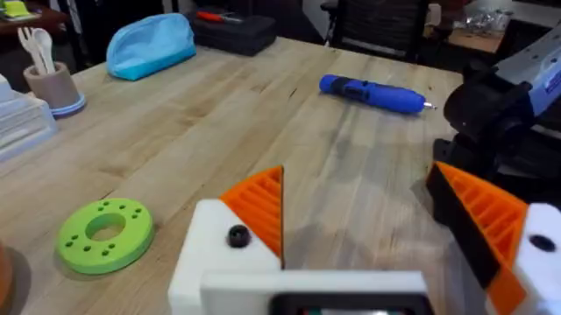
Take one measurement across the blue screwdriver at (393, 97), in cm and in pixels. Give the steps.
Physical size: about 23.7 cm
Endpoints: (320, 82), (436, 107)
Size in pixels = sqrt((436 - 320)^2 + (107 - 82)^2) = 119 px
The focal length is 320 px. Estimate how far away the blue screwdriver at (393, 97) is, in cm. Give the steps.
Distance = focal length * physical size / size in pixels = 320 * 23.7 / 119 = 63.7 cm
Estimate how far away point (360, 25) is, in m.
1.671
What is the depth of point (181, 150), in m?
0.470
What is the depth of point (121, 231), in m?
0.342
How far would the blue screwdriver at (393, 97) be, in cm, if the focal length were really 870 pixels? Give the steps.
Distance = focal length * physical size / size in pixels = 870 * 23.7 / 119 = 173.3 cm
